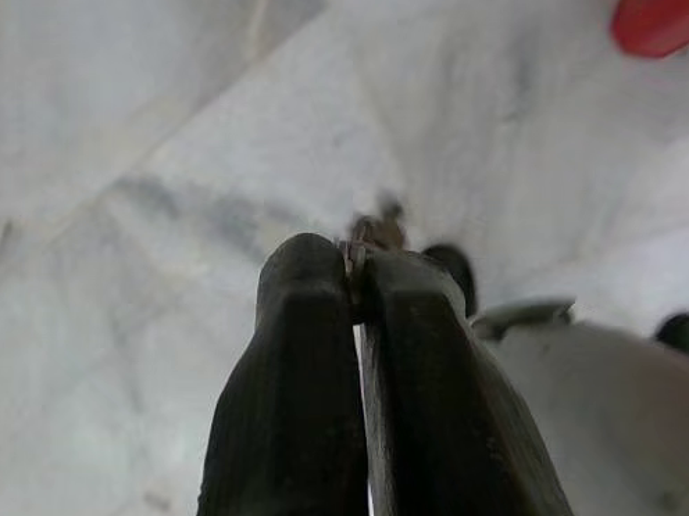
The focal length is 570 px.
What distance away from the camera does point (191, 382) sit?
2.153 ft

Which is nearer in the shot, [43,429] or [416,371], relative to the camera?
[416,371]

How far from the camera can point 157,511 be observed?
26.49 inches

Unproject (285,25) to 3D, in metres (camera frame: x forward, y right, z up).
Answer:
(0.624, -0.067, 0.264)

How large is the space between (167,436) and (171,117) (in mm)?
378

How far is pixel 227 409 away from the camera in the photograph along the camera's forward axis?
0.220 ft

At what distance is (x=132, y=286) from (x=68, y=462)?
0.771 ft

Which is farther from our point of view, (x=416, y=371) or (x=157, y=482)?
(x=157, y=482)

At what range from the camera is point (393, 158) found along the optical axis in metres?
0.626

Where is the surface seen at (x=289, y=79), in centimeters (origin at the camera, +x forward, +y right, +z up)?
(62.7, -6.3, 20.2)

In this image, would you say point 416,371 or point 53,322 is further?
point 53,322

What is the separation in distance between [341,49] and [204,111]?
0.171 metres

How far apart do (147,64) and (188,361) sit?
353 millimetres

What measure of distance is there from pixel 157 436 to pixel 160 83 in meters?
0.418

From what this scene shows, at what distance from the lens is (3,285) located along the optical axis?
669 millimetres

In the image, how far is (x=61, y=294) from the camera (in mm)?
663

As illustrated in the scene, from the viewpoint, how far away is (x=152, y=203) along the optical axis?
647 mm

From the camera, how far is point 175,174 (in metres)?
0.643

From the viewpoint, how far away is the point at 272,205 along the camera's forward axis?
637 mm

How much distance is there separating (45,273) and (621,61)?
70.2 centimetres

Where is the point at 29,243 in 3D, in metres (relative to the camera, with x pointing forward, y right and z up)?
(0.663, -0.385, 0.017)
